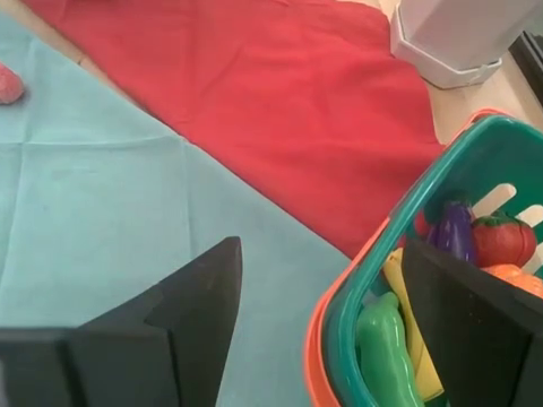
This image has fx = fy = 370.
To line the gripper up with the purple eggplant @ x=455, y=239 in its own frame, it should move 10.7 centimeters right and 5.9 centimeters down.
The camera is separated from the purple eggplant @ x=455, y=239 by 25.6 centimeters.
